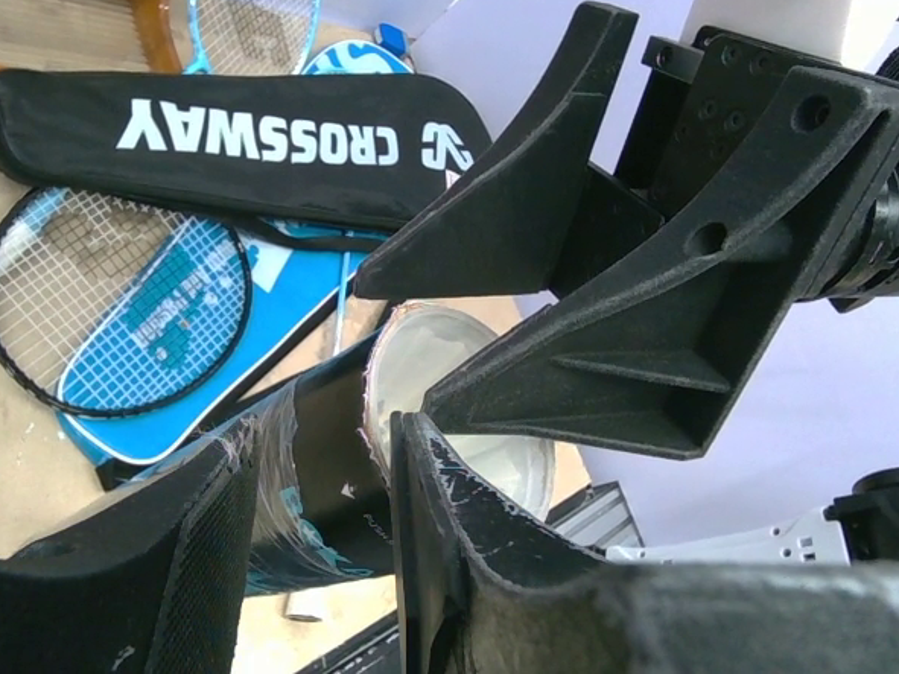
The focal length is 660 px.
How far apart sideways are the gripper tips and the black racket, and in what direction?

Left: 20.0 centimetres.

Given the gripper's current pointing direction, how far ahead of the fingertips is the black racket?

29.5 centimetres.

